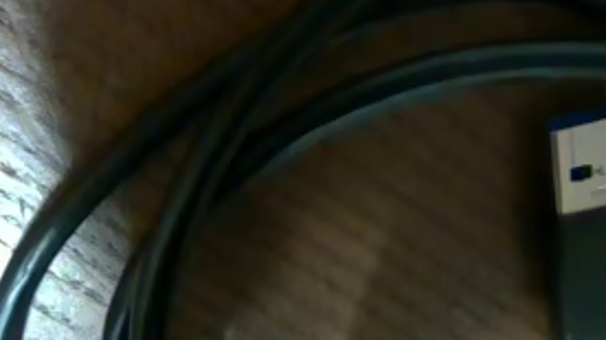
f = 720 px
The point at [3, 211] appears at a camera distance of 8.4 cm.
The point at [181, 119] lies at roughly 8.2 cm from the camera.
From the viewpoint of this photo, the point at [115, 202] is 8.6 cm away.
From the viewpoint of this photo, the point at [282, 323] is 9.7 cm away.
